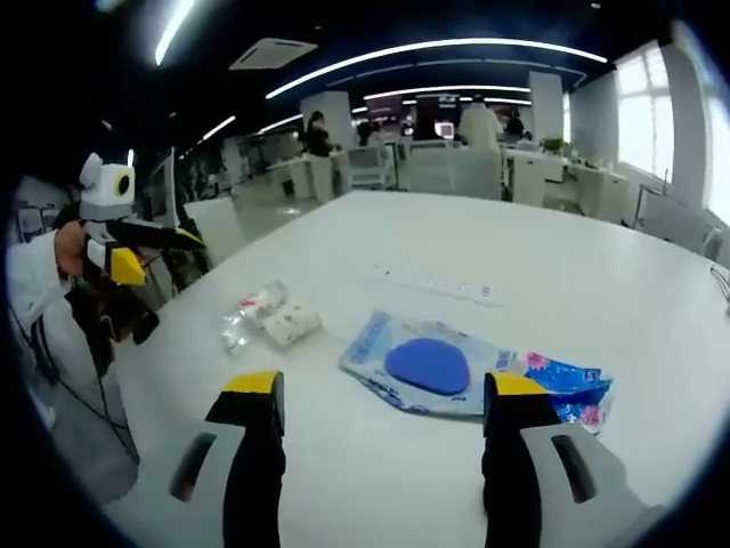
Operator: What's the distance to point <173, 303> from the camera position?
Robot: It's about 18.7 inches away.
Operator: Does the packet at <565, 379> fall at a range of less than 20 inches from the camera?
Robot: yep
Operator: Find the real distance, not the image one, between the packet at <565, 379> and the pouch at <428, 365>.
Robot: It's about 7.6 inches.
